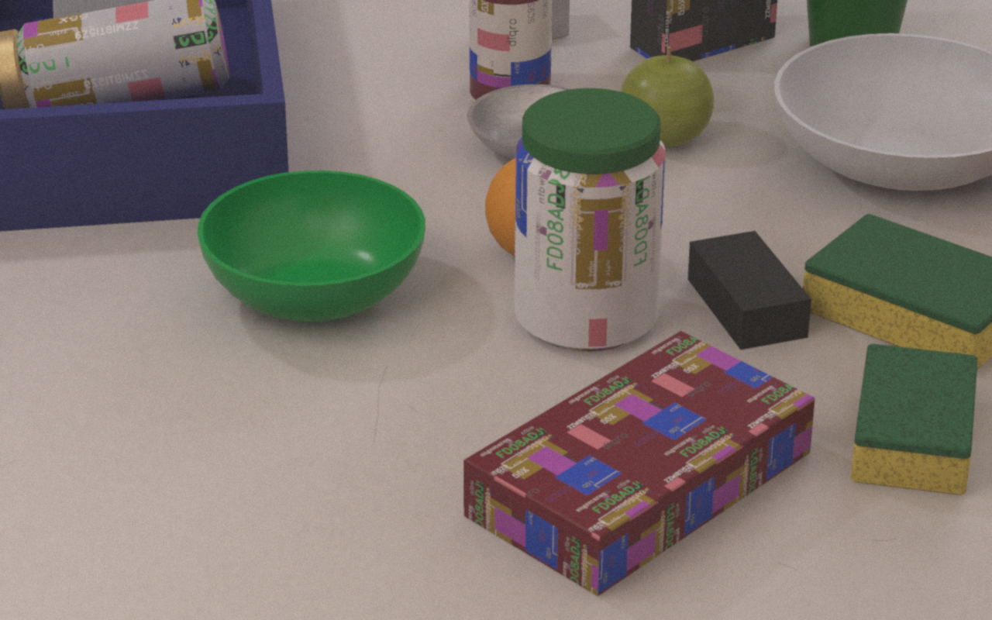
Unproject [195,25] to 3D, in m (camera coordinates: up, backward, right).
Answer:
(0.172, -1.454, -0.182)

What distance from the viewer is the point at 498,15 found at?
1535 millimetres

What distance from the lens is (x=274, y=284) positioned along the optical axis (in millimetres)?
1301

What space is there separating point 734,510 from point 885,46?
0.47 metres

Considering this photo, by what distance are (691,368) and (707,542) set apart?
0.348ft

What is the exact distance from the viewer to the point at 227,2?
168.9 centimetres

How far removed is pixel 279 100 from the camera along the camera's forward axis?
4.646 ft

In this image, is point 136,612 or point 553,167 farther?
point 553,167

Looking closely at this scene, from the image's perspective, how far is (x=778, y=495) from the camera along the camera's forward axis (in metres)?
1.21

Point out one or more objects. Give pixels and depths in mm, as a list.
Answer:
- box (637, 460): 1178 mm

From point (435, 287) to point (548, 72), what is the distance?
24.8 centimetres

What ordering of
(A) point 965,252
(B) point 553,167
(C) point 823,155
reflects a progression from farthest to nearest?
(C) point 823,155 > (A) point 965,252 > (B) point 553,167

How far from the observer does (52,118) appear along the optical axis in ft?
4.59

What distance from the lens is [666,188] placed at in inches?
58.28

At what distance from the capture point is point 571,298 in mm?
1302

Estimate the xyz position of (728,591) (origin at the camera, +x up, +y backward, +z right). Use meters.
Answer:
(-0.135, -1.149, 0.111)

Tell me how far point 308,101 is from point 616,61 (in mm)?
213

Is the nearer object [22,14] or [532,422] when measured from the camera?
[532,422]
